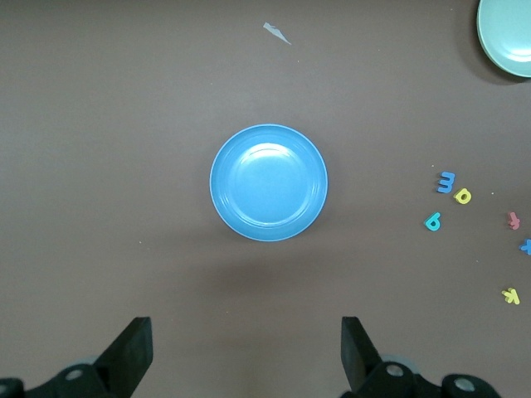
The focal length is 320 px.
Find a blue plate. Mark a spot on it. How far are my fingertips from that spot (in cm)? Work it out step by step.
Where the fingertips would meet: pixel (247, 324), depth ≈ 16.4 cm
Blue plate: pixel (269, 182), depth ≈ 55.8 cm
Forward = object depth − fingertip depth = 55.8 − 16.4 = 39.4 cm
Right of the fingertips ≈ 1.2 cm
Down from the fingertips ≈ -9.7 cm
Distance = √(forward² + right² + down²) = √(39.4² + 1.2² + (-9.7)²) = 40.6 cm
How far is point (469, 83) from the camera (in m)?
0.549
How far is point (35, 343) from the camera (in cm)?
59.4
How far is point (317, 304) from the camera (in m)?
0.598
